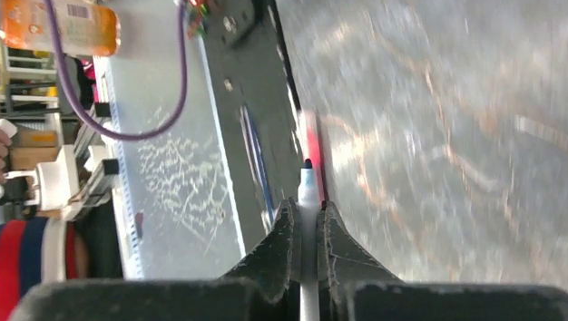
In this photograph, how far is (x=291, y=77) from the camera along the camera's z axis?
12.26 inches

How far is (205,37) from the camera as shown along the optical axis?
41.5cm

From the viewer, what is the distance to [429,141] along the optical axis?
21.2cm

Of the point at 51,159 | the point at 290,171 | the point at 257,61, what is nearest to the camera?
the point at 290,171

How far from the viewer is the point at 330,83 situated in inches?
10.75

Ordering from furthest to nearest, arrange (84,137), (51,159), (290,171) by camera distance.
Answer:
(51,159)
(84,137)
(290,171)

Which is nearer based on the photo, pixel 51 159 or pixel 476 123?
pixel 476 123

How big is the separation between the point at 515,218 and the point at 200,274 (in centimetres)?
37.0

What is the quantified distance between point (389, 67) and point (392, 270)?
0.410 ft

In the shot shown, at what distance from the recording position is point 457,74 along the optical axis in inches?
7.73

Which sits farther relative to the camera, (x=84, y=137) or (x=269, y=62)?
(x=84, y=137)

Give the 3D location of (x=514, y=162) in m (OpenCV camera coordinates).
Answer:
(0.109, 0.001, 0.175)

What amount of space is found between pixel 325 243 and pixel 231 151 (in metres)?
0.29

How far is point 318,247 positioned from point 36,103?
12.853 ft

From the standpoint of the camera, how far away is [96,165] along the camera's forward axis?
76.9cm

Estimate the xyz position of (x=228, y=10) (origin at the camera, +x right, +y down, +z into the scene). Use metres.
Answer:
(-0.050, -0.137, 0.364)

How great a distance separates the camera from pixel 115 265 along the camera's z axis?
929 mm

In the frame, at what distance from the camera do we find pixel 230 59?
37.7 centimetres

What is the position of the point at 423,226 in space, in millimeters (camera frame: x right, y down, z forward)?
(80, 38, 219)

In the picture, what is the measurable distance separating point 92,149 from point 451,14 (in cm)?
75.7

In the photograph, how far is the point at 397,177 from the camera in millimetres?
231

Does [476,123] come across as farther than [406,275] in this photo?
No

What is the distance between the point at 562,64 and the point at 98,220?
39.48 inches
